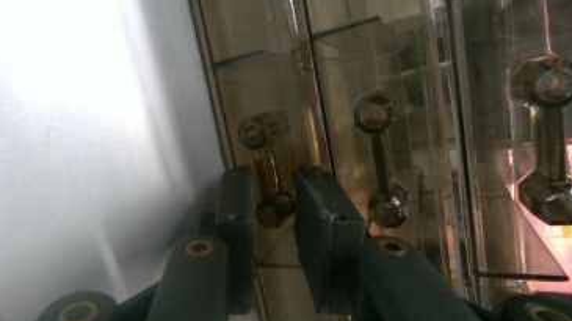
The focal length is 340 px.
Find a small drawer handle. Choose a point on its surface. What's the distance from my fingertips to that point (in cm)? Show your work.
Where the fingertips would meet: pixel (270, 194), depth ≈ 11.2 cm
Small drawer handle: pixel (267, 169), depth ≈ 9.2 cm
Ahead = object depth − fingertip depth = 9.2 − 11.2 = -2.0 cm
Right of the fingertips ≈ -0.3 cm
Down from the fingertips ≈ -0.8 cm
Straight-line distance = √(ahead² + right² + down²) = √((-2.0)² + (-0.3)² + (-0.8)²) = 2.2 cm
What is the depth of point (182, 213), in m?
0.096
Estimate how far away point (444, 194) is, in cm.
8.7
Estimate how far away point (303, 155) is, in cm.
8.9
